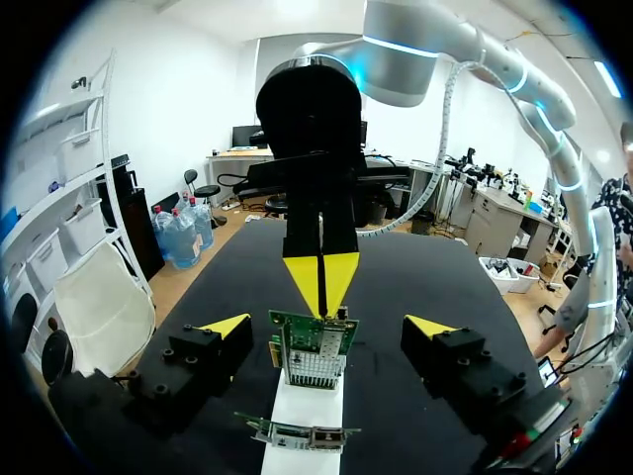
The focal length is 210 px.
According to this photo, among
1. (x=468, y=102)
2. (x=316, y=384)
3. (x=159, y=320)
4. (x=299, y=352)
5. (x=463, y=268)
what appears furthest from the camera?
(x=468, y=102)

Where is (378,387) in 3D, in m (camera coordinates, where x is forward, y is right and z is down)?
(0.215, 0.067, 0.188)

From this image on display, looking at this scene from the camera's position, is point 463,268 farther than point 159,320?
No

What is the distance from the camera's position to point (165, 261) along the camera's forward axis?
1484mm

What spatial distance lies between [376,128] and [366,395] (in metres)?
2.854

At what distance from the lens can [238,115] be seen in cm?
258.7

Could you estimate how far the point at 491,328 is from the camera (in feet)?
0.924

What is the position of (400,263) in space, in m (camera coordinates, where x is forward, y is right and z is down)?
(0.459, 0.171, 0.050)

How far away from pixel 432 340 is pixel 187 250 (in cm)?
181.7

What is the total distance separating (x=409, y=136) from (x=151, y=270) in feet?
10.744

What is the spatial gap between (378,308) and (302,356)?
21.3cm

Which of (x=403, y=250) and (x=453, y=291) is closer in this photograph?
(x=453, y=291)

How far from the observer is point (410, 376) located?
0.737ft

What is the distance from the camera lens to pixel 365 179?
0.489ft

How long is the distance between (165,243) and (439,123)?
342.6 centimetres

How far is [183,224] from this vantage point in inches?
54.00

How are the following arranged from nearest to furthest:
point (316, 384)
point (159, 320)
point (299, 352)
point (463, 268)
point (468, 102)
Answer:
point (299, 352), point (316, 384), point (463, 268), point (159, 320), point (468, 102)

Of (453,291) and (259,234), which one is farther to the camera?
(259,234)

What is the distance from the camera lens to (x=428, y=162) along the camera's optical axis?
7.903 feet

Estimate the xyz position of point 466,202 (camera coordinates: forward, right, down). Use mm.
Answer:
(1834, 1499, -423)

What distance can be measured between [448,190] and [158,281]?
10.510 ft

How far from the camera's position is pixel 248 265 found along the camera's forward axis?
0.415m

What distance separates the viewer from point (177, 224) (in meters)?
1.344
